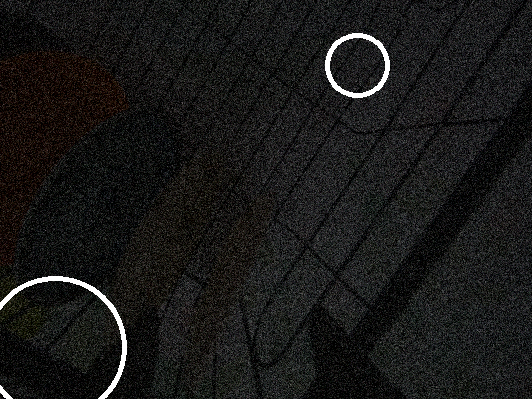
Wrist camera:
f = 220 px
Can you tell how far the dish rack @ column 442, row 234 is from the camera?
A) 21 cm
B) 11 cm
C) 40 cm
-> B) 11 cm
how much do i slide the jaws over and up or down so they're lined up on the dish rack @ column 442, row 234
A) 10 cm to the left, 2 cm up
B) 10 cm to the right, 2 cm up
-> B) 10 cm to the right, 2 cm up
